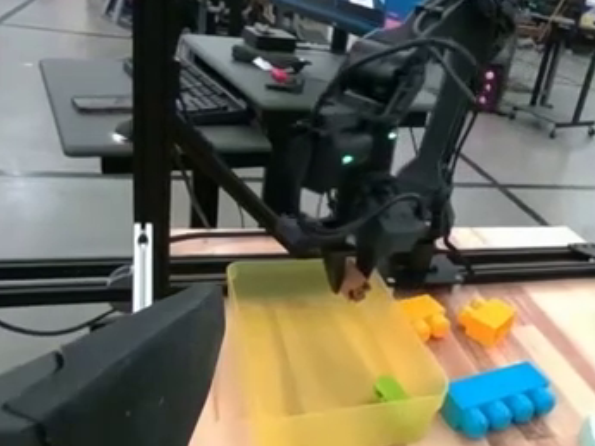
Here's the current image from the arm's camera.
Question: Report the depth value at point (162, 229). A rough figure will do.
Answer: 0.7 meters

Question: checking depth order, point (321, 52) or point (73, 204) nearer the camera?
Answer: point (321, 52)

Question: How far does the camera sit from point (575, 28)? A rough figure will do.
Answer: 4.4 meters

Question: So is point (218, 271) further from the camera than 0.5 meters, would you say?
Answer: yes

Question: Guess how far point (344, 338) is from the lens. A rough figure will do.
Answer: 0.7 meters

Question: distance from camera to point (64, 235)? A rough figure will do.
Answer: 2.5 meters

